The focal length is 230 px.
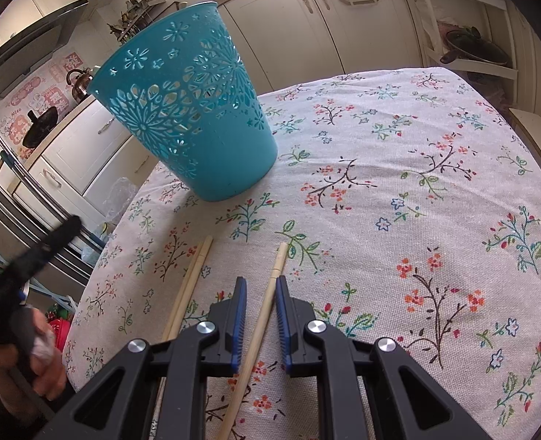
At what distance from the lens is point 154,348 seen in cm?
6.6

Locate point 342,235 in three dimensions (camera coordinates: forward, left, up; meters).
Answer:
(0.132, -0.044, -0.009)

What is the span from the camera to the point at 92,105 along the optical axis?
0.82 meters

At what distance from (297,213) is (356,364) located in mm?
112

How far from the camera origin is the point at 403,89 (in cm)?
20.5

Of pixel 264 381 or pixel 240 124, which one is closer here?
pixel 264 381

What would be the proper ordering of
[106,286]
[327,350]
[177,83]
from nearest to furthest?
1. [327,350]
2. [177,83]
3. [106,286]

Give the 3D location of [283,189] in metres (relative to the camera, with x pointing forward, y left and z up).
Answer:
(0.182, -0.011, 0.025)

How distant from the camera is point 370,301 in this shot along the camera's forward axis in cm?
10.1

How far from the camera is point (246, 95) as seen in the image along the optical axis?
16.0 centimetres

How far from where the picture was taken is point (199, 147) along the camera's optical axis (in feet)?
0.53

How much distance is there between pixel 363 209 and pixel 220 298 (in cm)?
11.0

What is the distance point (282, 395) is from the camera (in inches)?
3.42

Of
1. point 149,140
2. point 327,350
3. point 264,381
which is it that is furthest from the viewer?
point 149,140

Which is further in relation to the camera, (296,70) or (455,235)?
(296,70)

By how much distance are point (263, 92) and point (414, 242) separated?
1.15 metres

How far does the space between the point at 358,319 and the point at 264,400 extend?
0.06 m

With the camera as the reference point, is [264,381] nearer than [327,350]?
No

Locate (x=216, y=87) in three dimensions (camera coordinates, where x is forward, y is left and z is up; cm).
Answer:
(13.6, 3.7, 9.4)

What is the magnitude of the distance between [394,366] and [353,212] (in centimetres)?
10.1

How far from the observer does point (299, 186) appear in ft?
0.58

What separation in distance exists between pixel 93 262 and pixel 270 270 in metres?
0.92

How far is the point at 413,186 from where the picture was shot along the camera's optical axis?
0.13m
